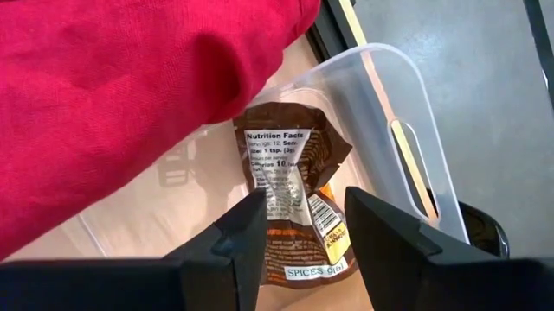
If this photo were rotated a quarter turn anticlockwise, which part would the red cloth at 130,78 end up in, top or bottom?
bottom
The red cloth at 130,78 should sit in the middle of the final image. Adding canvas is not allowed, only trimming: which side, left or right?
right
